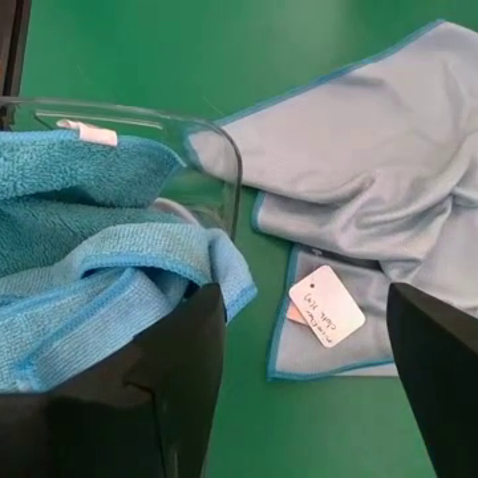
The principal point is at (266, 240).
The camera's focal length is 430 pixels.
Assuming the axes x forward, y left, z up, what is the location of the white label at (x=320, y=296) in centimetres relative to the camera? (30.3, -4.0, -4.0)
